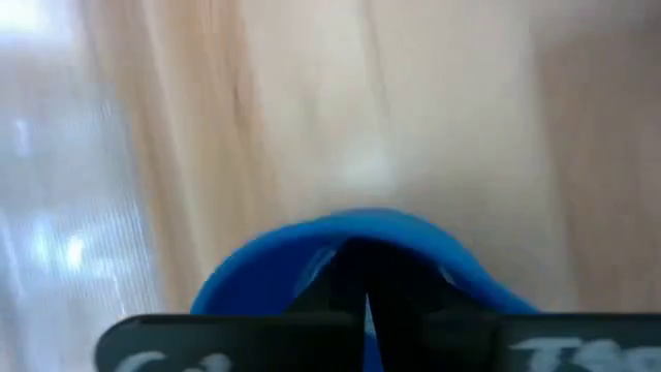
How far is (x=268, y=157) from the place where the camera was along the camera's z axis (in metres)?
0.12

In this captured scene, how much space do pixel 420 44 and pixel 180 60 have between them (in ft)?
0.30

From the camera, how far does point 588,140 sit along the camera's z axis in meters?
0.09

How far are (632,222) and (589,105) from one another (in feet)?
0.11

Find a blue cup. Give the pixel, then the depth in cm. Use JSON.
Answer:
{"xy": [260, 275], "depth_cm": 12.3}

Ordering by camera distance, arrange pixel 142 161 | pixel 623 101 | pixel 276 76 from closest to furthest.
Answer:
pixel 623 101 → pixel 276 76 → pixel 142 161

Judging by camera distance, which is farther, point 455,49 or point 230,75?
point 230,75

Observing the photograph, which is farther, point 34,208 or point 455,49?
point 34,208

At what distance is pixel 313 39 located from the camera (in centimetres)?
11.2

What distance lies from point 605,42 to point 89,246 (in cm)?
20.9

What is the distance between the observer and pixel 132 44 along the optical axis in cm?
13.8

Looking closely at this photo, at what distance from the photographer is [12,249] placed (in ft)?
0.58

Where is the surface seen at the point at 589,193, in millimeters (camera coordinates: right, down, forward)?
(69, 1, 90)

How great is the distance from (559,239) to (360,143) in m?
0.06

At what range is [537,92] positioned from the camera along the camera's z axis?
0.09 m

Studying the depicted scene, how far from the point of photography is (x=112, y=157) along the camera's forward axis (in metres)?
0.15

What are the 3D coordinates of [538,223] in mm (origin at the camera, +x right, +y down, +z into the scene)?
(58, 10, 94)

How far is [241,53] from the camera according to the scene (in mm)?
122
